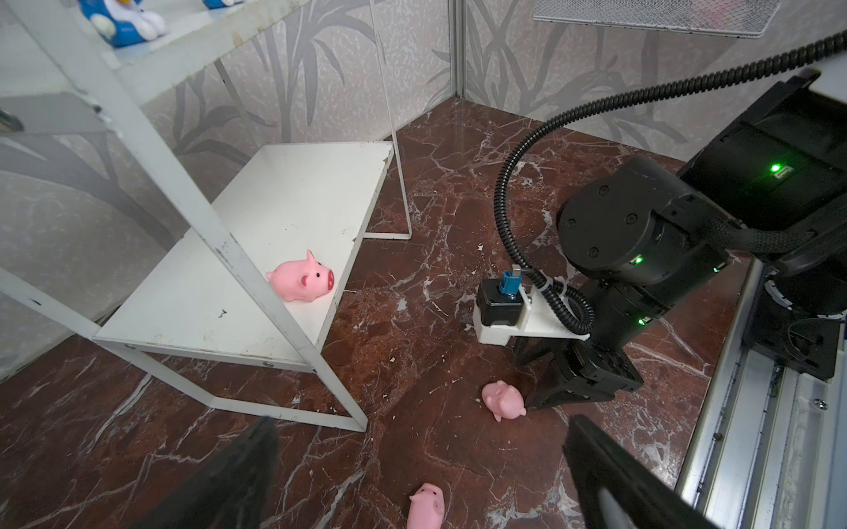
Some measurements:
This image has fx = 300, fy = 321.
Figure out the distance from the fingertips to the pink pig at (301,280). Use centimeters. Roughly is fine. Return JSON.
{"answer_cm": 17}
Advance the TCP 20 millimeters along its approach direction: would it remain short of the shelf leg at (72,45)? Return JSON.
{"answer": true}
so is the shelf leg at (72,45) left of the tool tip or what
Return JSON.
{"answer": true}
